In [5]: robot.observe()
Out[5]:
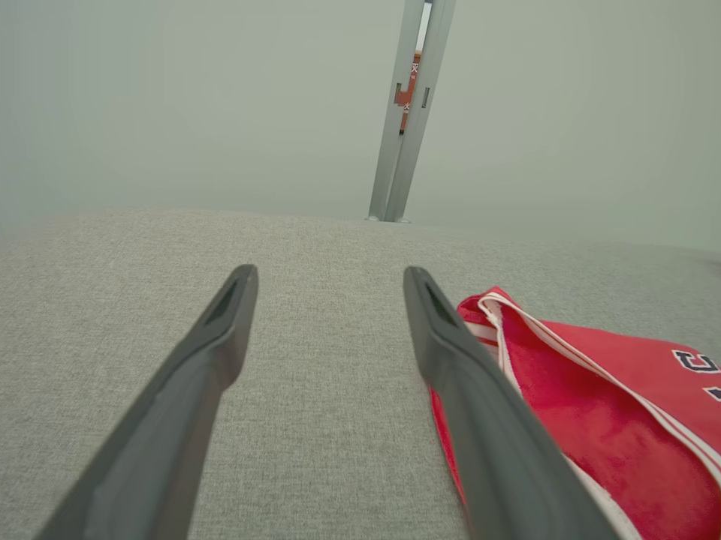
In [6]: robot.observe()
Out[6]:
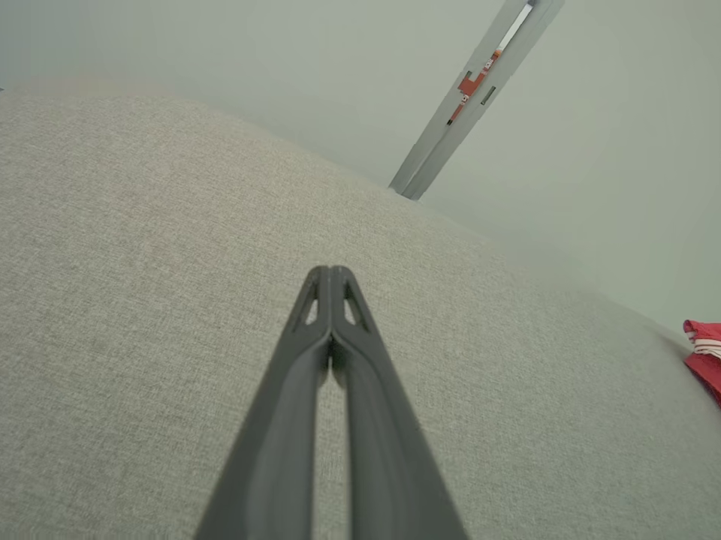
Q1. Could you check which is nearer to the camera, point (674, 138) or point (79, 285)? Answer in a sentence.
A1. For point (674, 138) versus point (79, 285), closer to the camera is point (79, 285).

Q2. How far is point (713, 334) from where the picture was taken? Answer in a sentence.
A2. Seen from the camera, point (713, 334) lies at a depth of 538 mm.

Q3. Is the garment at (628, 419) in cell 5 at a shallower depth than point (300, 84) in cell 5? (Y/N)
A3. Y.

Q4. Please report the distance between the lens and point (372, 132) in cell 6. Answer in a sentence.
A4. Point (372, 132) in cell 6 is at a depth of 734 mm.

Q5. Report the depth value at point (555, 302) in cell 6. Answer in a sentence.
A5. Looking through the camera, point (555, 302) in cell 6 is about 457 mm away.

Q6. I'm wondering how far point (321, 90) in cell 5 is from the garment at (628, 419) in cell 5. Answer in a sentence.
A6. A string stretched from the garment at (628, 419) in cell 5 to point (321, 90) in cell 5 would measure 638 mm.

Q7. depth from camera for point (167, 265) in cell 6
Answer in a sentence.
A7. From where the picture was taken, point (167, 265) in cell 6 is about 225 mm away.

